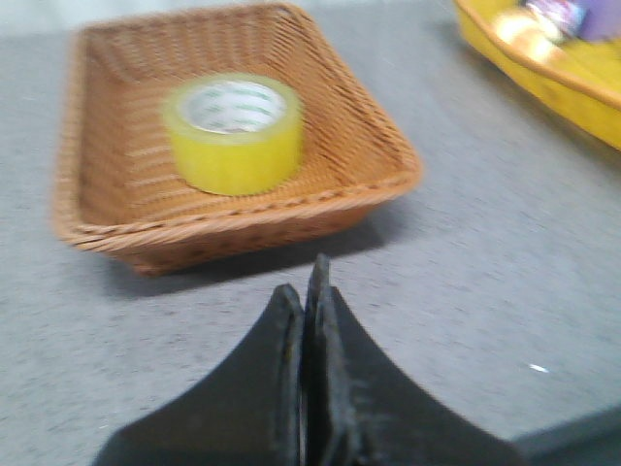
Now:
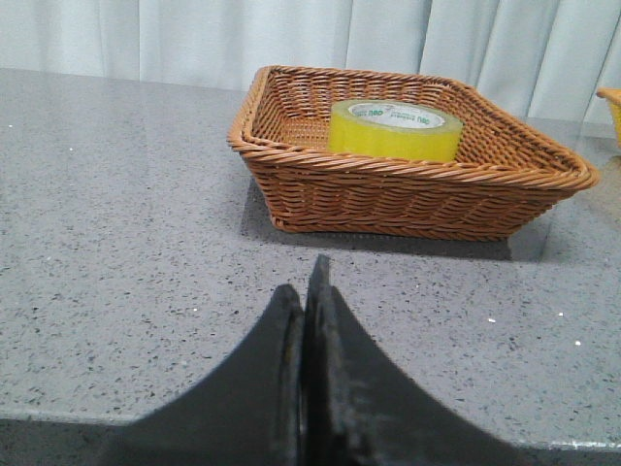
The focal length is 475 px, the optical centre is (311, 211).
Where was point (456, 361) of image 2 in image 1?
hidden
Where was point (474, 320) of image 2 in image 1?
hidden
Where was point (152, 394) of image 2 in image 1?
out of view
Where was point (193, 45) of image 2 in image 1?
out of view
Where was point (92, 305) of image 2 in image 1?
out of view
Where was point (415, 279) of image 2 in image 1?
hidden
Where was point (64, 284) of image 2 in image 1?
out of view
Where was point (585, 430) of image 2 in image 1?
hidden
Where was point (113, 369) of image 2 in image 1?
out of view
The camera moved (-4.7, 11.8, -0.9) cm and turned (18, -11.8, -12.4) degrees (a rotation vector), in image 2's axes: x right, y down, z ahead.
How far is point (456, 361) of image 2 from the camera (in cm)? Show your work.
In image 1: hidden, so can't triangulate
Depth ≈ 23.1 cm
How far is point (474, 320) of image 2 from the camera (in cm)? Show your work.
In image 1: hidden, so can't triangulate
Depth ≈ 26.2 cm
